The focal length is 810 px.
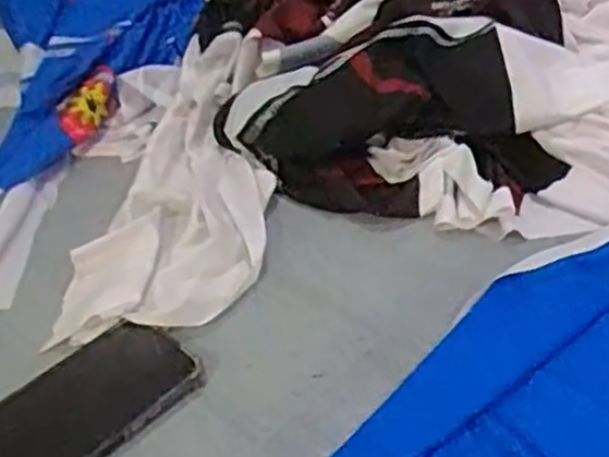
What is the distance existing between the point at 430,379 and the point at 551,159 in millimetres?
247

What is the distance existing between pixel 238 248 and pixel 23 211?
0.193 meters

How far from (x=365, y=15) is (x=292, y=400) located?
39.8 cm

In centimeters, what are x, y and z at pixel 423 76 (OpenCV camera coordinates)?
(10.3, -13.1, 68.5)

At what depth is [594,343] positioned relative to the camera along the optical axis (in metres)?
0.517

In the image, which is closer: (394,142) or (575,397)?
(575,397)

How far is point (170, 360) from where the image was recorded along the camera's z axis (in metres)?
0.558

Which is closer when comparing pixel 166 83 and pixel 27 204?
pixel 27 204

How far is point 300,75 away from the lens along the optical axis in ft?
2.266

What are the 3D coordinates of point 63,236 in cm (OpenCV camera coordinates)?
(-19.3, 0.4, 71.2)

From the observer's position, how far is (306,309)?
0.590 meters

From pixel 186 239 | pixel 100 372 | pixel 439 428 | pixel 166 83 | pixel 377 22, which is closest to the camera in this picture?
pixel 439 428

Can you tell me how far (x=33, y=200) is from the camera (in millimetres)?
720

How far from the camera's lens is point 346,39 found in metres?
0.760

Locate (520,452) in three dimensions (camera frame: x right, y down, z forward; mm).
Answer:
(126, 129, 466)

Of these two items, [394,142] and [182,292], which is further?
[394,142]

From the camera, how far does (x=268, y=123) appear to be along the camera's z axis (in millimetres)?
697

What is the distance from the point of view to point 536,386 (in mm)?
497

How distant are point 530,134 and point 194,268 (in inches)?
11.68

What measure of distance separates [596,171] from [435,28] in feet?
0.626

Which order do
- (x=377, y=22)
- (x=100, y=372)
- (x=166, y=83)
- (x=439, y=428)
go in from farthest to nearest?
1. (x=166, y=83)
2. (x=377, y=22)
3. (x=100, y=372)
4. (x=439, y=428)

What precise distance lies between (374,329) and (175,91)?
358 millimetres

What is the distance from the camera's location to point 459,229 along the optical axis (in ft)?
2.035
